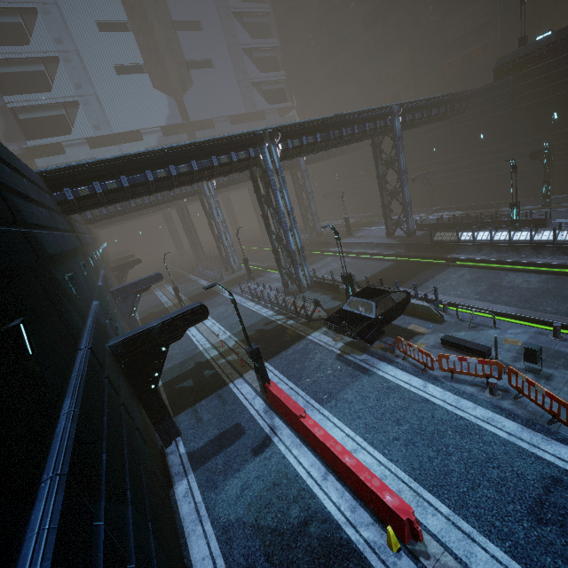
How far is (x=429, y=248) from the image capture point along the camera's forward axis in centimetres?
2547

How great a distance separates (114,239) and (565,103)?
295ft

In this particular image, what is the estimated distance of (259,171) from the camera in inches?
873

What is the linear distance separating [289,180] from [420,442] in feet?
203

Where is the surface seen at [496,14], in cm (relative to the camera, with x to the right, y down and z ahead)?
(2767, -3506, 3697)

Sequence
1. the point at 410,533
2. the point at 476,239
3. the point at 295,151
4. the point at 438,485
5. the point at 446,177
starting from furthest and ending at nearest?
the point at 446,177 → the point at 476,239 → the point at 295,151 → the point at 438,485 → the point at 410,533

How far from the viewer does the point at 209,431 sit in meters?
11.6

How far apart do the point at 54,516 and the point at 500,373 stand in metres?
11.8

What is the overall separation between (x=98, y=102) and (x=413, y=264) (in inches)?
2133

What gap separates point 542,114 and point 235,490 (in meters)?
38.9

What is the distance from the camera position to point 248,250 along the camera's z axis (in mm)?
54250

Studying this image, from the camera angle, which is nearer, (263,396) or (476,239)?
(263,396)

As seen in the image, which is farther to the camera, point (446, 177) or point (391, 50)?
point (391, 50)

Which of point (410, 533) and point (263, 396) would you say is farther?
point (263, 396)

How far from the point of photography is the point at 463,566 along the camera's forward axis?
6000mm

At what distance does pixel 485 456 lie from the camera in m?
7.85

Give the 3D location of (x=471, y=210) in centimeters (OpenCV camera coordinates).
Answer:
(2105, -821, 3184)

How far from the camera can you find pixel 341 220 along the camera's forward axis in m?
49.9

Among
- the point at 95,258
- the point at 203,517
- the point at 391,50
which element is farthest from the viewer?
the point at 391,50

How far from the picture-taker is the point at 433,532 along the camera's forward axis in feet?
21.9

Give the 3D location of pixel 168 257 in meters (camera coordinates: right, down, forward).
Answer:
(-28.47, -6.44, 69.81)

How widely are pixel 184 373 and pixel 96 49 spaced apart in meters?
56.5

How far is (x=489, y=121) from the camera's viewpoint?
99.2 ft
